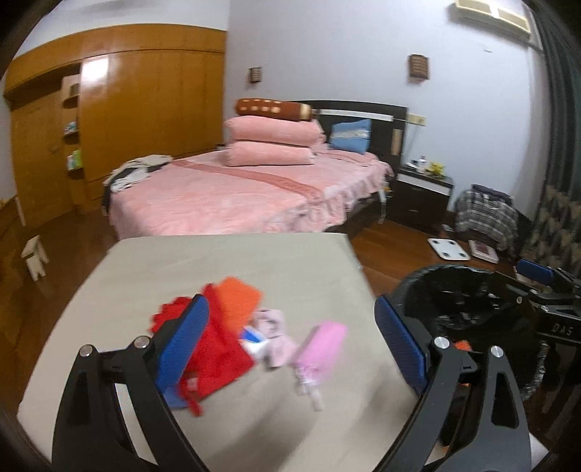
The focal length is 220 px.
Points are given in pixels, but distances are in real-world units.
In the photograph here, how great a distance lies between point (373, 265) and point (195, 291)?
3.699 ft

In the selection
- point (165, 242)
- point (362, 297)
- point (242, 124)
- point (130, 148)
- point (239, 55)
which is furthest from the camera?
point (239, 55)

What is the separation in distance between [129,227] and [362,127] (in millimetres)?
1960

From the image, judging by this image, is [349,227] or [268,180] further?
[349,227]

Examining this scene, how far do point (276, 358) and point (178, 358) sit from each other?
178mm

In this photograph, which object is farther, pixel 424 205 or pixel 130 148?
pixel 130 148

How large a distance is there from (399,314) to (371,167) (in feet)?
5.68

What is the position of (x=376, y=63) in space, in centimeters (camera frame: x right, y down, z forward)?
(84.1, -174.2, 159.8)

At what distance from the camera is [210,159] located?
1.71 m

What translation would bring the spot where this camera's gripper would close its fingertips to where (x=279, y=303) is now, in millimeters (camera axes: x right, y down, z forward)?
(-20, 65, 202)

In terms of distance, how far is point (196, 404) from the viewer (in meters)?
0.17

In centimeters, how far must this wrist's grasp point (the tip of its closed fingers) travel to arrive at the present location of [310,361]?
15.1

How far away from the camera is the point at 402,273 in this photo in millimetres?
1201

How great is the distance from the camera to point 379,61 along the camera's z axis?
5.146 feet

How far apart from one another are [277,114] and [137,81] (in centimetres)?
239.1

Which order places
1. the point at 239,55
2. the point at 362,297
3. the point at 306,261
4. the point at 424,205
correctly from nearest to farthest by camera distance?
the point at 362,297 → the point at 306,261 → the point at 424,205 → the point at 239,55

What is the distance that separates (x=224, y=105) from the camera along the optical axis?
3121 millimetres

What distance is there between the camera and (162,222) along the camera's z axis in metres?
0.66

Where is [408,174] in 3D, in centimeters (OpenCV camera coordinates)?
(93.8, -51.5, 158.4)

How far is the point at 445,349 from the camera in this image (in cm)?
6.0

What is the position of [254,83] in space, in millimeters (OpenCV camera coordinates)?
(-546, -2218, 2612)

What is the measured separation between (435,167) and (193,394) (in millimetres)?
2111

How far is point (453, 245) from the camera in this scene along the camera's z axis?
4.774 feet

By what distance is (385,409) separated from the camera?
0.580 ft

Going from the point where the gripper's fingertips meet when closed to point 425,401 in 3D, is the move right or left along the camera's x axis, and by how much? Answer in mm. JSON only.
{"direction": "right", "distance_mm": 37}

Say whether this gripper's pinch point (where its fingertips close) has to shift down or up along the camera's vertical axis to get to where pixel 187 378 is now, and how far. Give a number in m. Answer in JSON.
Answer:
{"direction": "down", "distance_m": 0.098}

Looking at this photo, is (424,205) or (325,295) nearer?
(325,295)
